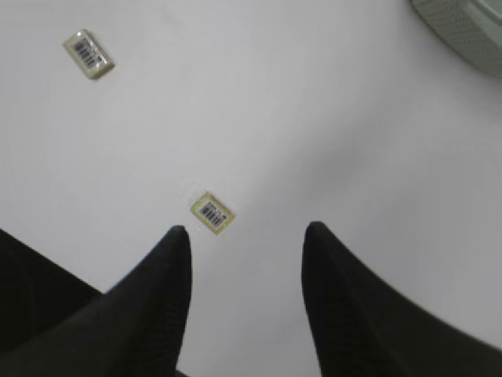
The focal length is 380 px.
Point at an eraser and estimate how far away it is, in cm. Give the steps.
Location: (212, 212)
Endpoints: (197, 199), (226, 226)
Span in the image = sqrt((226 - 197)^2 + (226 - 199)^2) = 40 px
Actual span: about 3.3 cm
Depth = focal length * actual span / span in the image = 380 * 3.3 / 40 = 31.4 cm
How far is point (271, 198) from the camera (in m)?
0.335
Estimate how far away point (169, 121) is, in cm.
31.8
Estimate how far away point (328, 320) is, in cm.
9.4
